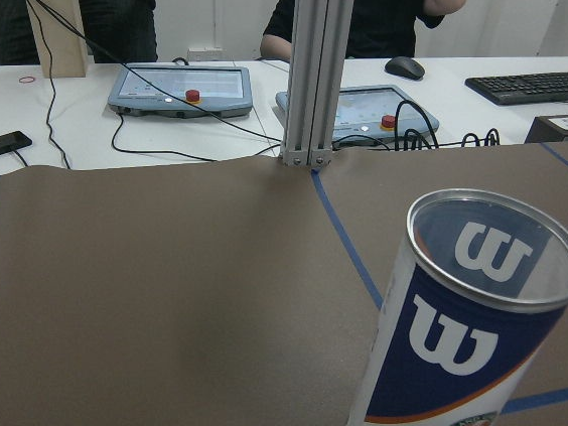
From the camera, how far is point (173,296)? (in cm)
Roughly 44.4 centimeters from the viewpoint.

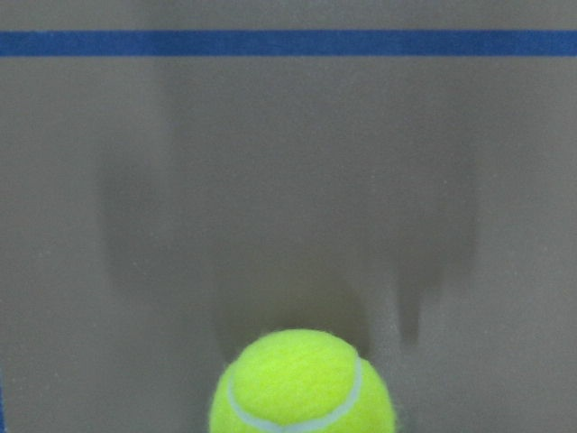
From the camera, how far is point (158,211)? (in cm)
Roughly 18.7 centimeters from the viewpoint.

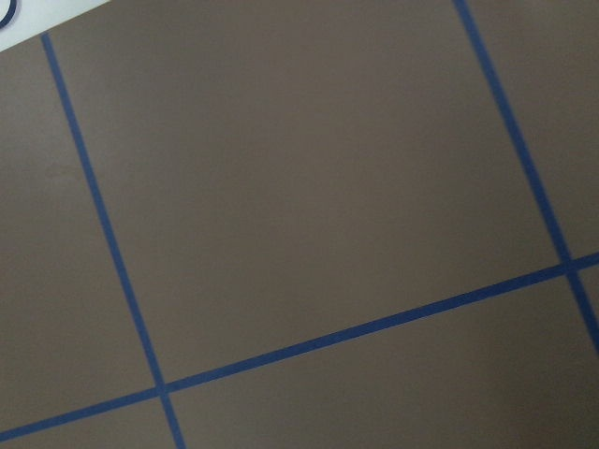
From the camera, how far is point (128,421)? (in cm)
Roughly 44.7 centimeters from the viewpoint.

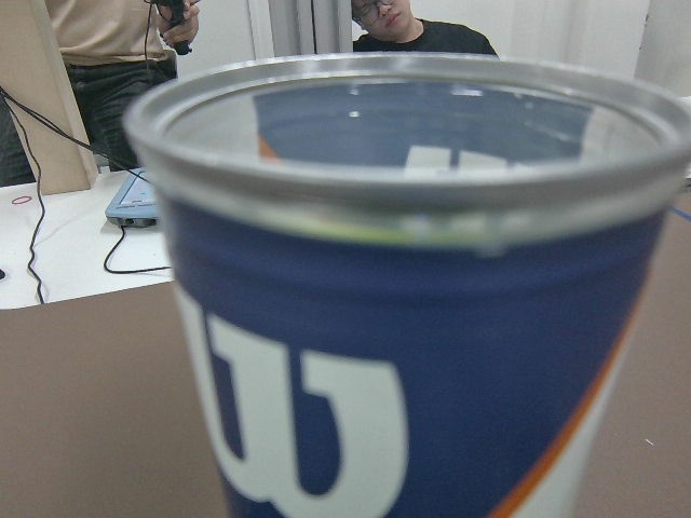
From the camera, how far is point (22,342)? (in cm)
Roughly 42.4 centimeters from the viewpoint.

